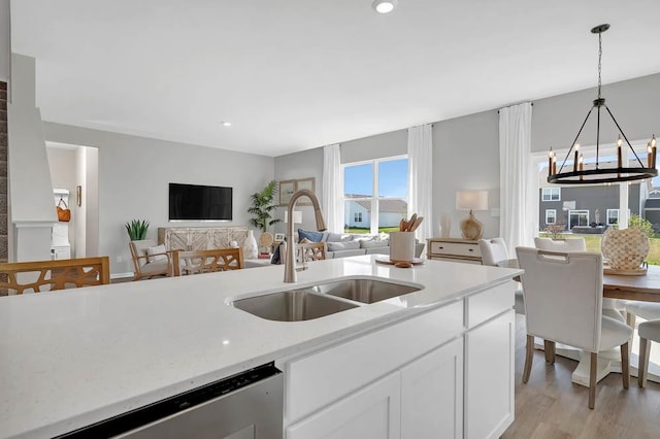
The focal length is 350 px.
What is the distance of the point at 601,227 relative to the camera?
13.3ft

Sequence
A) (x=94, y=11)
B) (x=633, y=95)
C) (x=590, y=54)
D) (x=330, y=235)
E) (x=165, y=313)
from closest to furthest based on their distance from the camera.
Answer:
(x=165, y=313)
(x=94, y=11)
(x=590, y=54)
(x=633, y=95)
(x=330, y=235)

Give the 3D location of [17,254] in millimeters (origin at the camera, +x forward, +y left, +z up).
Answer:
(2457, 2204, -243)

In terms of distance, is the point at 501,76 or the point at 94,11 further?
the point at 501,76

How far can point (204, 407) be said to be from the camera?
61 centimetres

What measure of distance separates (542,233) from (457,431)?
12.9 ft

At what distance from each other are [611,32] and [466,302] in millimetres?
2834

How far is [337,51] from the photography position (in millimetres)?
3102

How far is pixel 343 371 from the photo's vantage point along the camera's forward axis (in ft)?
2.90

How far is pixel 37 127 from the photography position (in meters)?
3.08

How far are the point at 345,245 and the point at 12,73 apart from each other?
12.7ft

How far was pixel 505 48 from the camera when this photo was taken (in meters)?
3.03

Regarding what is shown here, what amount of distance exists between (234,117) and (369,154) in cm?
253

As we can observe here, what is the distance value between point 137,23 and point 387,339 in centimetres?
297

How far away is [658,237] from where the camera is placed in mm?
3611

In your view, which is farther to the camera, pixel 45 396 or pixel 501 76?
pixel 501 76

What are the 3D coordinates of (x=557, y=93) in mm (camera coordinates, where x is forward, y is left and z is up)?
(4117, -2684, 1491)

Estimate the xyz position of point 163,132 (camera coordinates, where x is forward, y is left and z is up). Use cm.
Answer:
(613, 293, 153)

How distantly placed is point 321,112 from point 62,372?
4678mm

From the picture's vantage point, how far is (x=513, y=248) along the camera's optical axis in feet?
14.7

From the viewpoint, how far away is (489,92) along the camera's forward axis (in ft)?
13.4

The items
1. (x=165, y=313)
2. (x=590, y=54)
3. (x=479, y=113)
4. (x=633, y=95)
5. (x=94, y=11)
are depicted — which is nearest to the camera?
(x=165, y=313)

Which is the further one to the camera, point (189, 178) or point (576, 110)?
point (189, 178)
